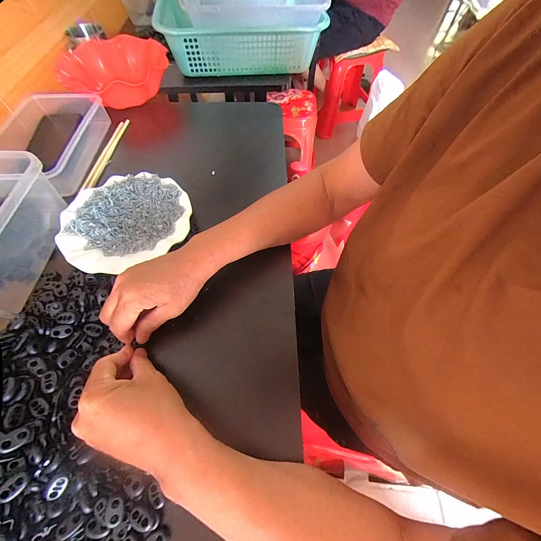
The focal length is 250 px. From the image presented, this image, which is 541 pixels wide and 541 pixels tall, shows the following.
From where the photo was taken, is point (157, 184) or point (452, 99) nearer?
point (452, 99)

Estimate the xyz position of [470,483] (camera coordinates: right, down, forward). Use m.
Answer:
(0.126, 0.135, 0.157)

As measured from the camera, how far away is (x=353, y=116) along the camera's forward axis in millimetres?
1650

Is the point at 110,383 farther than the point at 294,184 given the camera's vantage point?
No

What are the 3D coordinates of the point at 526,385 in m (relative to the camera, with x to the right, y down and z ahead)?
(0.142, 0.064, 0.137)

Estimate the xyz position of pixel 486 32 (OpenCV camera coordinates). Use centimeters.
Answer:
(15.7, -17.3, 18.0)

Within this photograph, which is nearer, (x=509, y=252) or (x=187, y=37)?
(x=509, y=252)

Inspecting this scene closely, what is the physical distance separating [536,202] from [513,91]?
0.080m

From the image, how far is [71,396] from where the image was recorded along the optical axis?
255 millimetres

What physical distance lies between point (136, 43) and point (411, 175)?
0.731 m

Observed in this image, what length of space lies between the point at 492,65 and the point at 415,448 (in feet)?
0.955

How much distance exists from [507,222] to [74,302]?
42.8 centimetres

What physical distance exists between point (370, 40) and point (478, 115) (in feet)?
5.253

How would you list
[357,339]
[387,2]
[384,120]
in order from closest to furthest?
[384,120]
[357,339]
[387,2]

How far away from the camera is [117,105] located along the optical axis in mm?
549

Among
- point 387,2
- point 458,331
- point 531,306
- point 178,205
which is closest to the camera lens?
point 531,306

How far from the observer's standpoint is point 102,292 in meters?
0.317

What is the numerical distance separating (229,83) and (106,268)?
0.544m

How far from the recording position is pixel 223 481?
186mm

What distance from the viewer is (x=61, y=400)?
253 mm

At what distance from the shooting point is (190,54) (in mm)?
575

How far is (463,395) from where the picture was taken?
0.168 m

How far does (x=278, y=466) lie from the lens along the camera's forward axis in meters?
0.223
